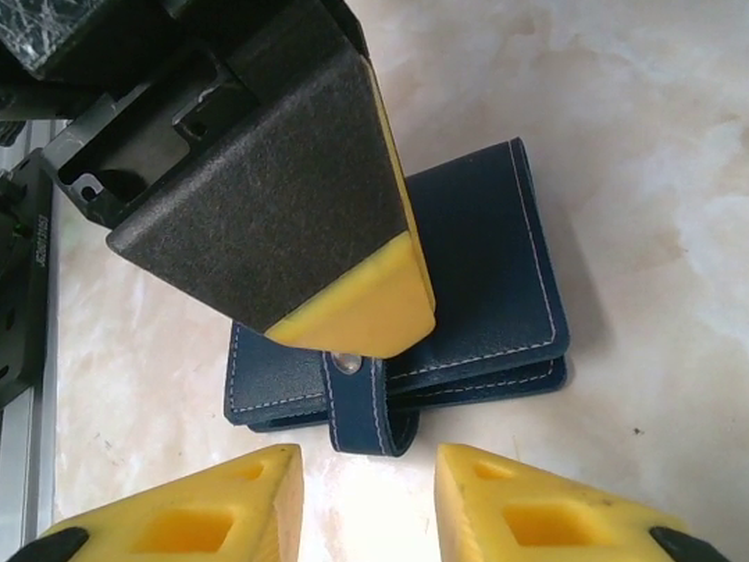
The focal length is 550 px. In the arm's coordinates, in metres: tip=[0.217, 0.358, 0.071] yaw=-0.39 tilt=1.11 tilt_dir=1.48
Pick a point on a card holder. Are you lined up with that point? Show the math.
Card holder: pixel (478, 271)
Where the gripper would land if lowered vertically: (489, 518)
Error right in the picture ≈ 0.012 m (measured parallel to the ground, though from here the point appears left of the landing spot)
Error up in the picture ≈ 0.059 m
Picture right, in the arm's axes = (cos(yaw), sin(yaw)) = (cos(-0.39), sin(-0.39)) = (0.925, -0.380)
Picture up, in the arm's axes = (-sin(yaw), cos(yaw)) = (0.380, 0.925)
Move = error right * picture right + error up * picture up = 0.012 * (0.925, -0.380) + 0.059 * (0.380, 0.925) = (0.034, 0.050) m
Goal = tip + move = (0.217, 0.358) + (0.034, 0.050) = (0.251, 0.408) m
Distance to move = sqrt(0.034^2 + 0.050^2) = 0.060 m
Lined up (within 0.02 m)? 0.060 >= 0.02, so no
